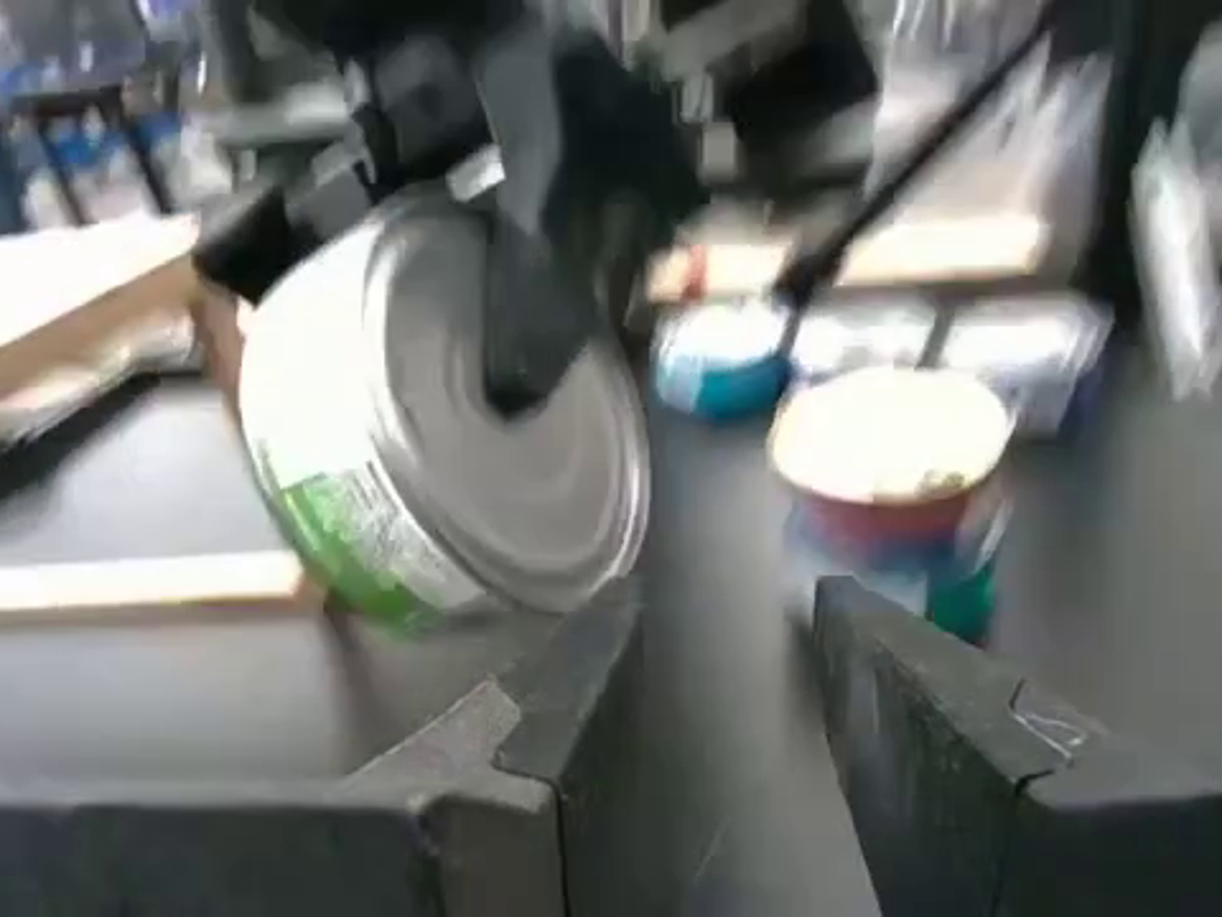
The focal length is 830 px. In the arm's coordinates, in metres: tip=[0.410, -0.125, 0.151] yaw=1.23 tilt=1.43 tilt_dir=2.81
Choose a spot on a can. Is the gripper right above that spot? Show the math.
Can: pixel (459, 510)
Where the gripper would land: below the image
Offset right in the image ~ -0.044 m
Offset up in the image ~ 0.031 m
Image right, in the arm's axes = (cos(yaw), sin(yaw)) = (cos(1.23), sin(1.23)) = (0.334, 0.942)
Image up, in the arm's axes = (-sin(yaw), cos(yaw)) = (-0.942, 0.334)
Move = offset right * image right + offset up * image up = -0.044 * (0.334, 0.942) + 0.031 * (-0.942, 0.334) = (-0.044, -0.031) m
Goal = tip + move = (0.410, -0.125) + (-0.044, -0.031) = (0.366, -0.156) m
Length of the move = sqrt((-0.044)**2 + (-0.031)**2) = 0.054 m
Lined up (within 0.02 m)? 0.054 >= 0.02, so no
